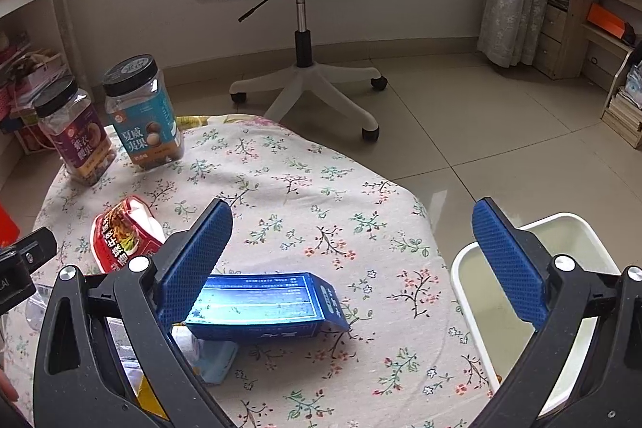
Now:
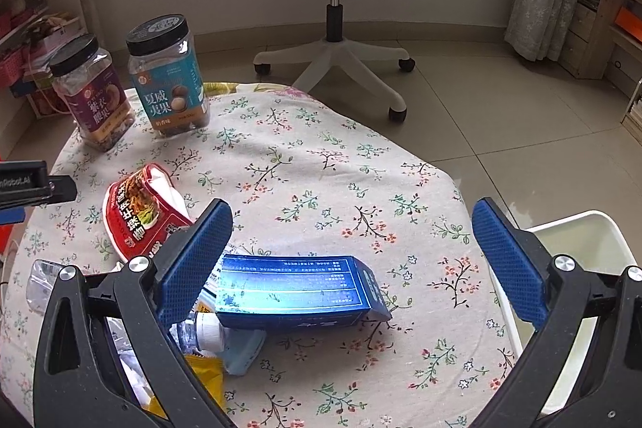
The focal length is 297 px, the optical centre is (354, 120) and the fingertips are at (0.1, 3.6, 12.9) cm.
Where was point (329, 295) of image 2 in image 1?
[285, 308]
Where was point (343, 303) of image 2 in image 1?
[298, 315]
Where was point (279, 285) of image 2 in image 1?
[241, 299]
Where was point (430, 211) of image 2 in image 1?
[389, 227]
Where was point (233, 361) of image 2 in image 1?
[208, 370]
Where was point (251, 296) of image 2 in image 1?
[216, 309]
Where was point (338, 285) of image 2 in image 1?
[294, 299]
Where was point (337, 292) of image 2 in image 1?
[292, 305]
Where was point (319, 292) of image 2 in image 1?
[276, 306]
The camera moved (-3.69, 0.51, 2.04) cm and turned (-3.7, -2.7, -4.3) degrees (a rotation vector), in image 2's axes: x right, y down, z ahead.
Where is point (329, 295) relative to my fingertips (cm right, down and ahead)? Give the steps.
In image 1: (285, 308)
Lens distortion: too large to triangulate
Depth ≈ 18.5 cm
Right of the camera ≈ -1.8 cm
Down from the camera ≈ 12.5 cm
From the fingertips = (right, down, depth) - fingertips = (-1.8, 12.5, 18.5) - (0.1, 3.6, 12.9) = (-1.9, 8.9, 5.6) cm
Between the fingers? no
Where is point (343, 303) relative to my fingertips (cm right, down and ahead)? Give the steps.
In image 1: (298, 315)
Lens distortion: too large to triangulate
Depth ≈ 18.0 cm
Right of the camera ≈ -0.8 cm
Down from the camera ≈ 12.9 cm
From the fingertips = (right, down, depth) - fingertips = (-0.8, 12.9, 18.0) - (0.1, 3.6, 12.9) = (-0.9, 9.3, 5.1) cm
Between the fingers? no
